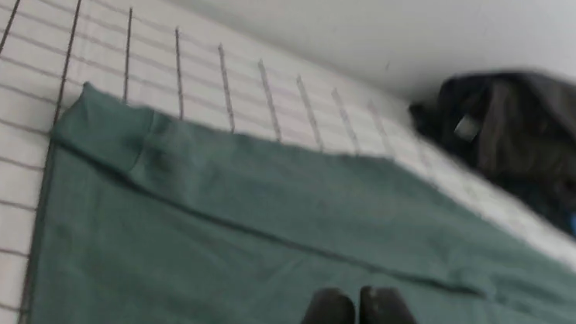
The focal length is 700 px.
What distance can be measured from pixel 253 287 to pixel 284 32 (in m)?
0.440

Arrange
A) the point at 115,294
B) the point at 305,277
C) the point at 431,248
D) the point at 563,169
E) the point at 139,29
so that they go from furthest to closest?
the point at 563,169 → the point at 139,29 → the point at 431,248 → the point at 305,277 → the point at 115,294

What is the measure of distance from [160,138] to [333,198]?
0.161 m

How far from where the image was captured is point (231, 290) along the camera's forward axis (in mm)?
459

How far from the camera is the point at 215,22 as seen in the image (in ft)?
2.605

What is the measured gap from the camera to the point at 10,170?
0.456 m

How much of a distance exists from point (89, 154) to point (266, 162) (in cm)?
16.3

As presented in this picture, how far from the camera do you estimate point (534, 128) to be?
0.801 metres

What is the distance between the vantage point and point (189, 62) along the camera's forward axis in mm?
691

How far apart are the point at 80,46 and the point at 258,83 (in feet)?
0.610

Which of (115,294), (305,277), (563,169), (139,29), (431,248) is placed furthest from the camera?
(563,169)

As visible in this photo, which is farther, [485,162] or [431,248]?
[485,162]

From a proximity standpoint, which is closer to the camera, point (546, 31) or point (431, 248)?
point (431, 248)

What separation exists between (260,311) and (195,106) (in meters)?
0.236

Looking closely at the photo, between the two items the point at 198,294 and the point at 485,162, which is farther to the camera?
the point at 485,162

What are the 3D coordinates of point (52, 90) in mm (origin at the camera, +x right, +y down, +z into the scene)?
(-176, -54, 544)

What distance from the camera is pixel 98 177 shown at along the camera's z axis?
1.595ft

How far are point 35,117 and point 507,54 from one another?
24.04 inches

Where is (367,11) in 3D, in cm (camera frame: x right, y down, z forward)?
(9.4, -18.0, 82.9)

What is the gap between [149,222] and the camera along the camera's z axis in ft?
1.558

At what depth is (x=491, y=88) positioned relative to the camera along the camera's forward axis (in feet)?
2.628

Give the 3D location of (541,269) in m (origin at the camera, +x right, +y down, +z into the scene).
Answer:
(0.243, 0.103, 0.656)

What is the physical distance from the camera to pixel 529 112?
2.627ft
